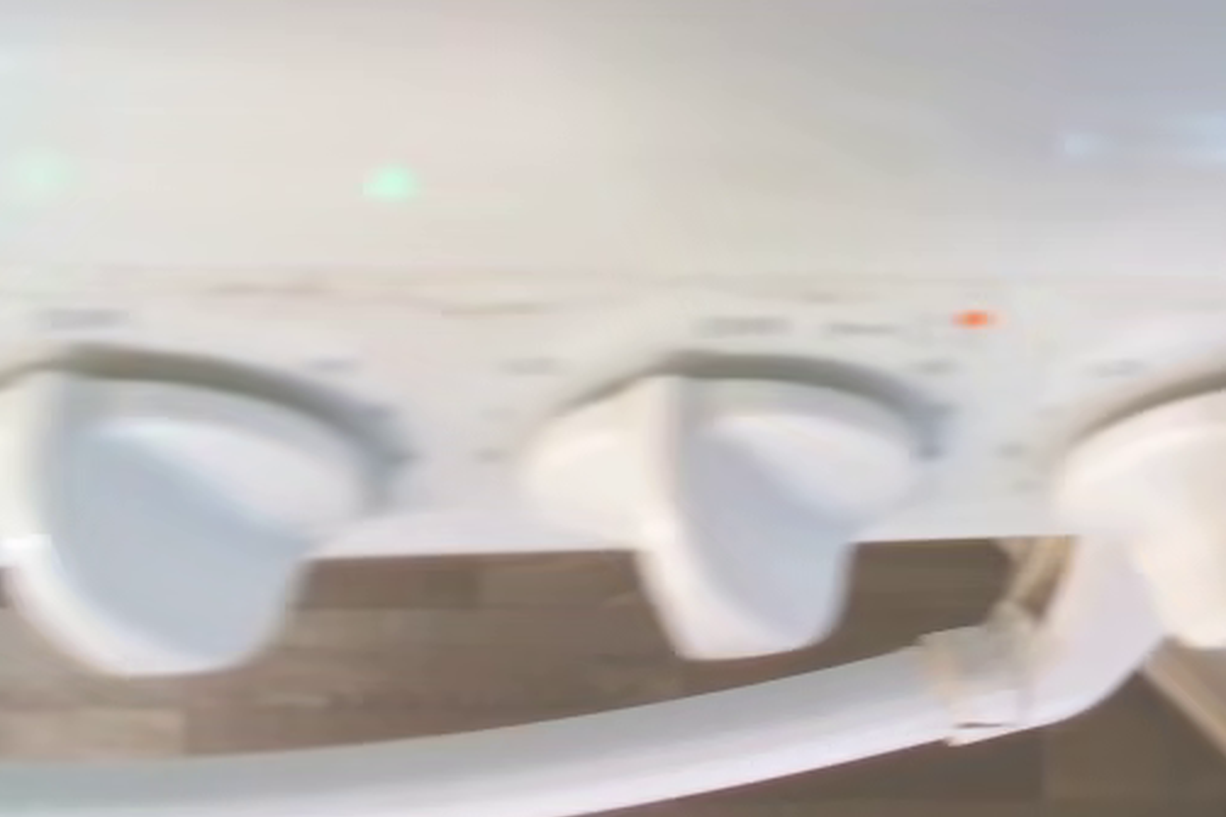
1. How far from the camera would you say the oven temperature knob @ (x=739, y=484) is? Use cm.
around 16.8 cm
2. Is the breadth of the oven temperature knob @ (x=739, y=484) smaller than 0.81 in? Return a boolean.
false
